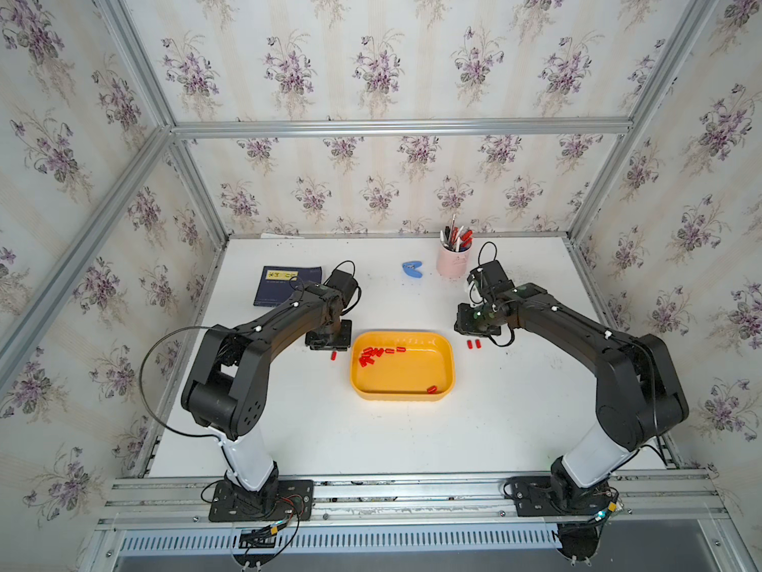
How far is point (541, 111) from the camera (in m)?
0.968
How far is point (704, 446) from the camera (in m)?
0.793
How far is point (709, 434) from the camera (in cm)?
78.6
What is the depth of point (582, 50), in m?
0.858
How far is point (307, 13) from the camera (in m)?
0.794
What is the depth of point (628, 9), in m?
0.797
